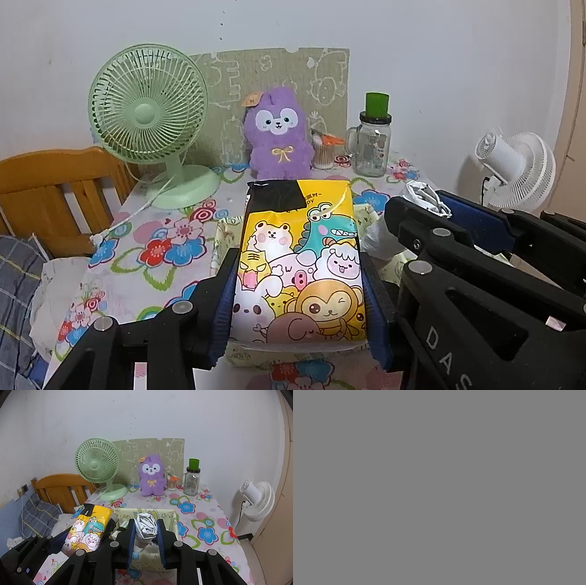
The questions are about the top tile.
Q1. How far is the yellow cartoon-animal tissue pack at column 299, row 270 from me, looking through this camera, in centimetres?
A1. Approx. 9.7 cm

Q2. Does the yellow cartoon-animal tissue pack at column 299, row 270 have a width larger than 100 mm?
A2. No

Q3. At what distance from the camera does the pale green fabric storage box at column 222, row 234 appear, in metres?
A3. Approx. 0.305 m

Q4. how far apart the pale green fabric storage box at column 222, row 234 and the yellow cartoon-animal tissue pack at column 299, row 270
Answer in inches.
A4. Approx. 8.9 in

